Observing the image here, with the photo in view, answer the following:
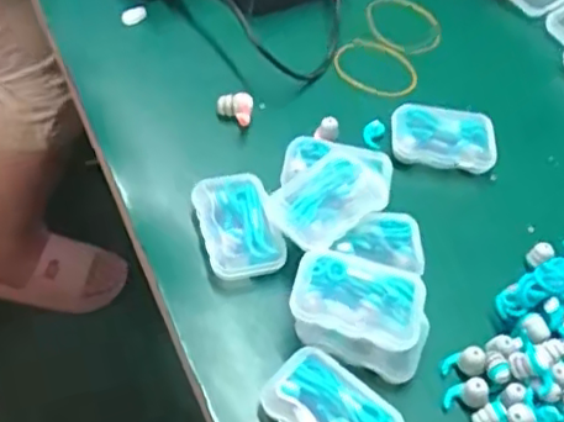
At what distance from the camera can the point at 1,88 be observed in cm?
84.8

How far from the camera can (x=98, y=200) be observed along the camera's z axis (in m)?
0.99

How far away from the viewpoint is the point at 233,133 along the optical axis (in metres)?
0.41

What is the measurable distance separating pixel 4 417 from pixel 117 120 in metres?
0.77

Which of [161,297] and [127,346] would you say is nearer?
[161,297]

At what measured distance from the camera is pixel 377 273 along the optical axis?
331 millimetres

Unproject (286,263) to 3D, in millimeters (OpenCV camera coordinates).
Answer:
(2, 25, 359)

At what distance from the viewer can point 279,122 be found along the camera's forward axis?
0.43 m

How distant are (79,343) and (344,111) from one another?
29.99 inches

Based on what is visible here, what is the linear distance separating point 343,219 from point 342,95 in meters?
0.13

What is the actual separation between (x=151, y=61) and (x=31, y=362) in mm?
755

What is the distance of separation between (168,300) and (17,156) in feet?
2.09

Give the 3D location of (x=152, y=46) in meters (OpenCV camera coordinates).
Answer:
(-0.076, -0.097, 0.445)

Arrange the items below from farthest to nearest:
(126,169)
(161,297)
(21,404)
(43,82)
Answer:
(21,404)
(43,82)
(126,169)
(161,297)

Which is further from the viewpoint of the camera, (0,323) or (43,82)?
(0,323)

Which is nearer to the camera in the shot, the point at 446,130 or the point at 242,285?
the point at 242,285

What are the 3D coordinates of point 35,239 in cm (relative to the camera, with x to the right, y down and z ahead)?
(-35.2, 4.1, 106.8)

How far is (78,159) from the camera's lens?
3.023 ft

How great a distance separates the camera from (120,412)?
105.8 centimetres

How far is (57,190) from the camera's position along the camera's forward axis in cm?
97.8

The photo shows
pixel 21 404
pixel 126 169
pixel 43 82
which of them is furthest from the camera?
pixel 21 404

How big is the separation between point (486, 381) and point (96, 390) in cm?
83.2

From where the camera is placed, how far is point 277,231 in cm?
35.8
